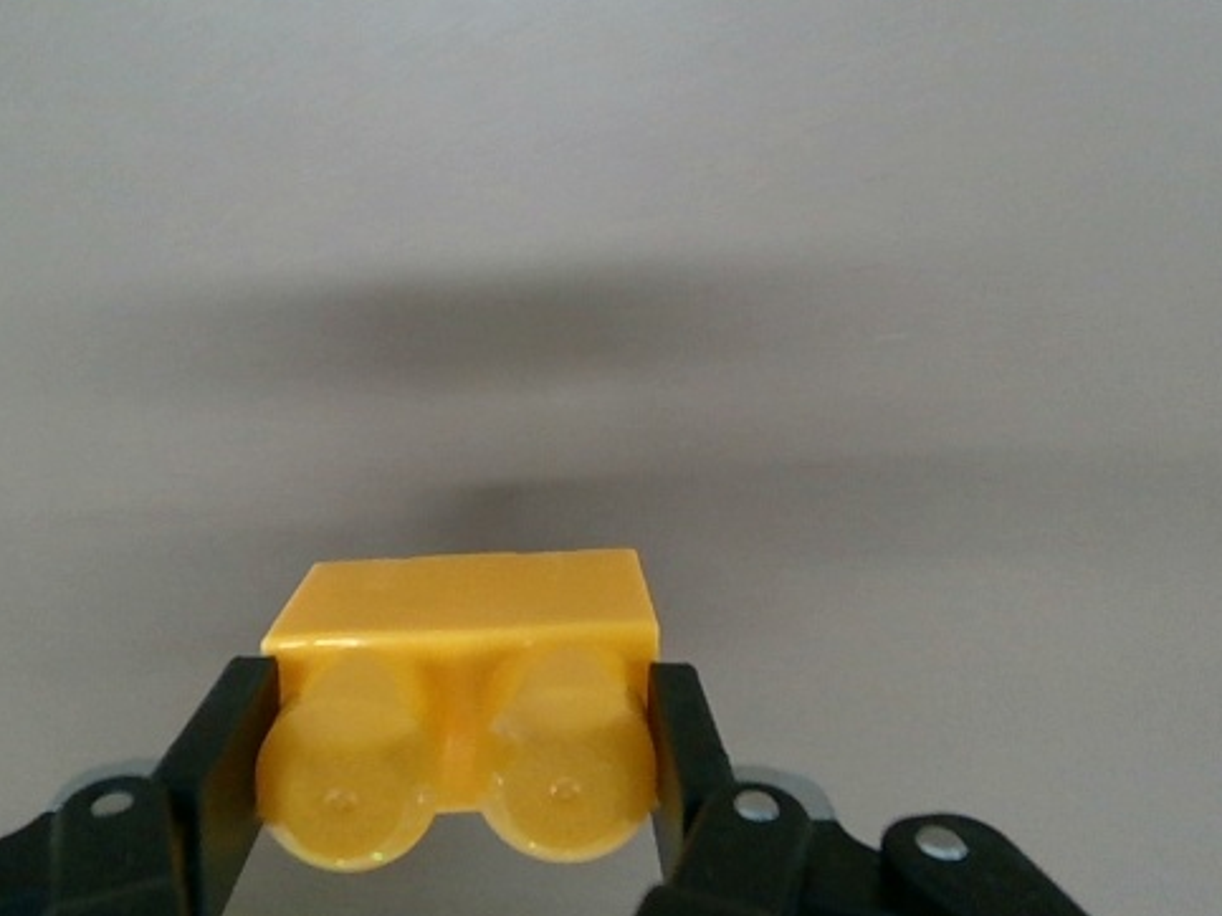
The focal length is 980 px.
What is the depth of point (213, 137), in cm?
26.2
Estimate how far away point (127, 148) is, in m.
0.262
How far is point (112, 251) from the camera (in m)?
0.267
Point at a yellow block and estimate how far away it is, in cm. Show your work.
Location: (451, 681)
Opposite edges: (452, 558), (461, 810)
Span in pixels = √((461 − 452)² + (810 − 558)²) = 252 px
True span ≈ 4.3 cm
Depth = focal length × true span / span in pixels = 980 × 4.3 / 252 = 16.7 cm
